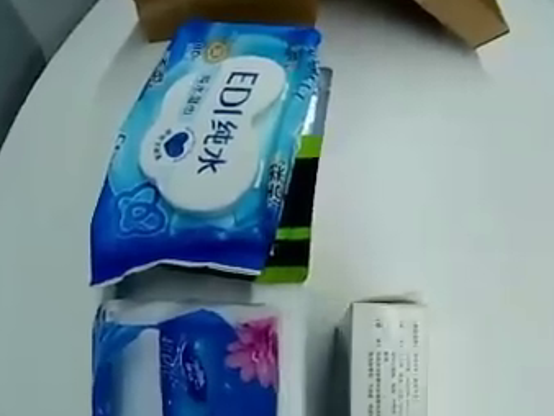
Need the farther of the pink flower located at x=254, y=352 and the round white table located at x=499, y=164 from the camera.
round white table
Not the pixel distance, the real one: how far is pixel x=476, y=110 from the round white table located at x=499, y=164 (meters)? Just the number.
0.051
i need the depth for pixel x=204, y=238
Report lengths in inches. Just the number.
6.2
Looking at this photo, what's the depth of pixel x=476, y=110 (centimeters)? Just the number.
23.0
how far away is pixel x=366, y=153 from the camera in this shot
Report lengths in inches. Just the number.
8.4
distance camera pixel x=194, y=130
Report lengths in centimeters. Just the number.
18.8
